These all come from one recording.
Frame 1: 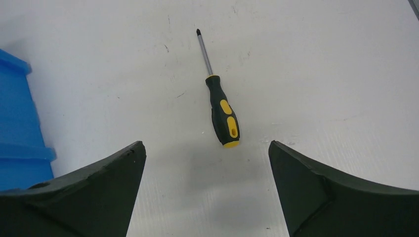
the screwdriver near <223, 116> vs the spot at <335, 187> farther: screwdriver near <223, 116>
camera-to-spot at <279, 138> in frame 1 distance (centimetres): 23.5
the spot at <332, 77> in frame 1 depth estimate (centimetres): 24.0
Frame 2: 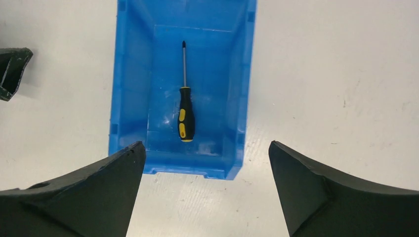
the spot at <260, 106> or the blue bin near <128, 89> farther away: spot at <260, 106>
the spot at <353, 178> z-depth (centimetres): 8.4
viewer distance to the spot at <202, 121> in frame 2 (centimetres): 34.2
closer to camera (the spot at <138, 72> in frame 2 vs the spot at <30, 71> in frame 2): spot at <138, 72> in frame 2
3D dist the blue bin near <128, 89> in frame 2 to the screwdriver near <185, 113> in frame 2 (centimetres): 9.5
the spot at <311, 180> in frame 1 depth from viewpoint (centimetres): 8.9
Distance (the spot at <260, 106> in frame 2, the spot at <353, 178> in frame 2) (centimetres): 26.7
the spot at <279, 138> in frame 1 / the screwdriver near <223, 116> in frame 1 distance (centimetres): 6.8
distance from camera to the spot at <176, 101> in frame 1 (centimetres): 26.2
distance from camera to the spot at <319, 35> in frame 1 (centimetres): 25.4
